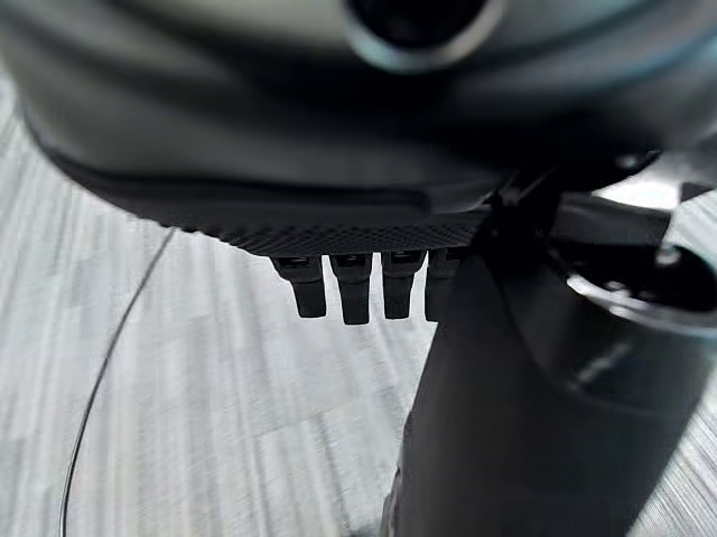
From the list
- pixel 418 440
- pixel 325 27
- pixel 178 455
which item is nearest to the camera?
pixel 325 27

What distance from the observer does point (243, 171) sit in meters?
0.058

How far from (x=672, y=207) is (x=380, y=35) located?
0.156ft

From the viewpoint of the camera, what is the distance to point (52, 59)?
4.5 centimetres

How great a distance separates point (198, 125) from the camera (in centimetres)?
5.3

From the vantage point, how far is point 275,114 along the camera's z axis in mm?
52

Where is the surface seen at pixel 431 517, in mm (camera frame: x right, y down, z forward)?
(14, 57, 83)

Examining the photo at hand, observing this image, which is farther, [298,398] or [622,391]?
[298,398]

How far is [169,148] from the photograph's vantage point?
0.182ft

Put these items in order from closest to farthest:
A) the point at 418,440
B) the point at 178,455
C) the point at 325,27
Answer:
the point at 325,27, the point at 418,440, the point at 178,455

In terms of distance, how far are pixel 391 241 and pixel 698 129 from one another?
0.053 m

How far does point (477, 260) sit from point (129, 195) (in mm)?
65

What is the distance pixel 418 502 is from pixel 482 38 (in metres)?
0.097

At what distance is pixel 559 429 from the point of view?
51mm

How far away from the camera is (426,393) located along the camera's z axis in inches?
3.14

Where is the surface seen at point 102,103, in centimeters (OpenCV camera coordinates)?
(-4.1, -2.7, 5.1)

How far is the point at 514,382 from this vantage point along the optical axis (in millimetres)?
53

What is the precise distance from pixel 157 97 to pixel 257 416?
2.384 feet

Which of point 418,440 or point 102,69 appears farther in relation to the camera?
point 418,440

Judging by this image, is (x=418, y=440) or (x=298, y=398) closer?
(x=418, y=440)

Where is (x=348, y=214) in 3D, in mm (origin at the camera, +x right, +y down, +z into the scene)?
(-5, -13, 63)

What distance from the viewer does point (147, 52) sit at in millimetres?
46
